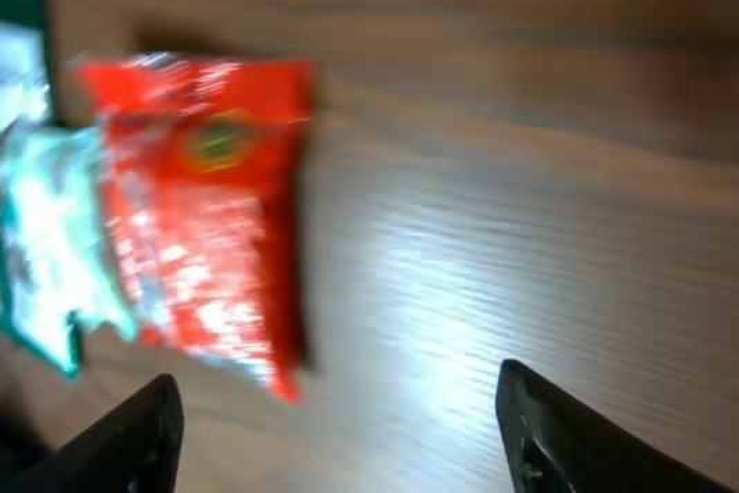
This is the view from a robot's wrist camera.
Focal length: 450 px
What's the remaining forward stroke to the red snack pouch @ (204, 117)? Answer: 12.9 cm more.
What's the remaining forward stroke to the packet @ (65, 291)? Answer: 18.4 cm more.
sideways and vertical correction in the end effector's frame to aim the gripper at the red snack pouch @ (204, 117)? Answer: Move 5.5 cm to the left and 3.9 cm up.
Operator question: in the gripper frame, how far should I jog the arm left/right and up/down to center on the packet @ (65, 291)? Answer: Aligning the claw with the packet @ (65, 291) in the tool frame takes 17.6 cm to the left and 8.3 cm down.
